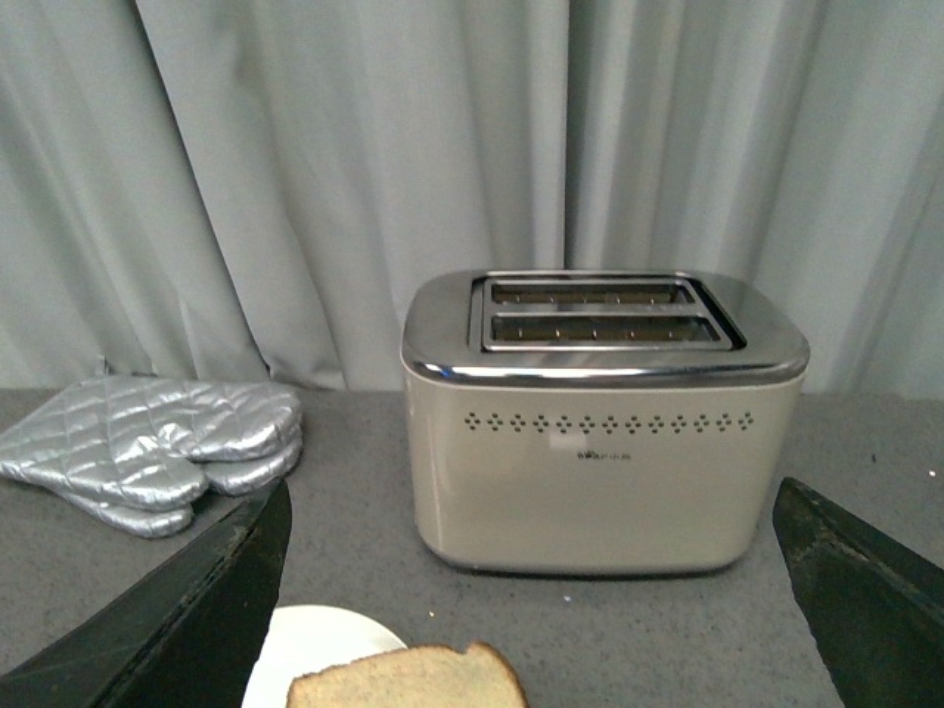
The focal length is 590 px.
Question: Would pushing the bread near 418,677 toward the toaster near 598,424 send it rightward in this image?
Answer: yes

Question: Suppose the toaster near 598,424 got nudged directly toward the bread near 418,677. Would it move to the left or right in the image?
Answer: left

